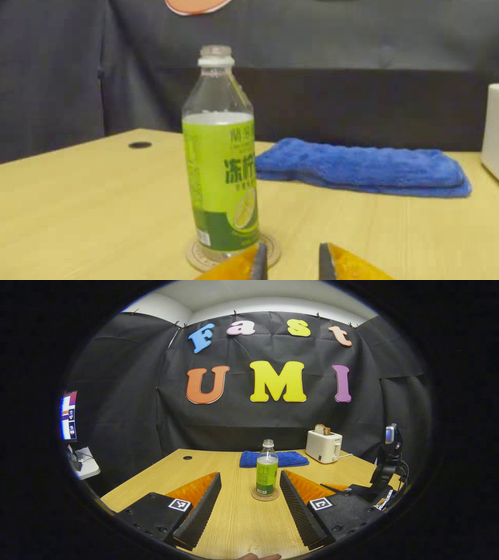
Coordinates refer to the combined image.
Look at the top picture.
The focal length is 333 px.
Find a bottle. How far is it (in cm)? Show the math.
Pixel: (220, 176)
Opposite edges: (184, 154), (255, 150)
Size in the image = √((255 − 184)² + (154 − 150)²) = 71 px
Physical size ≈ 6.0 cm
Distance = focal length × physical size / size in the image = 333 × 6.0 / 71 = 28.1 cm
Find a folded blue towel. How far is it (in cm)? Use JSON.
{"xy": [363, 168], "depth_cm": 52.3}
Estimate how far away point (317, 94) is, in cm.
73.1
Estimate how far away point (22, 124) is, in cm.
83.5
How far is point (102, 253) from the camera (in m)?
0.270
